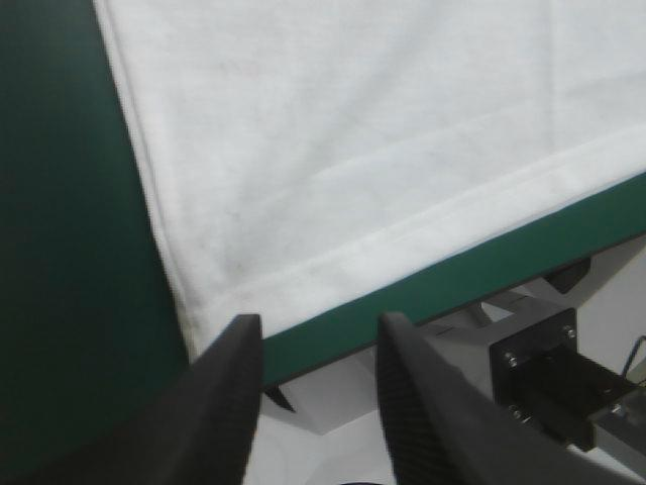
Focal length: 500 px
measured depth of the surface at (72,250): 6.1 inches
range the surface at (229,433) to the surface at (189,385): 0.4 inches
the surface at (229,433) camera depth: 3.4 inches
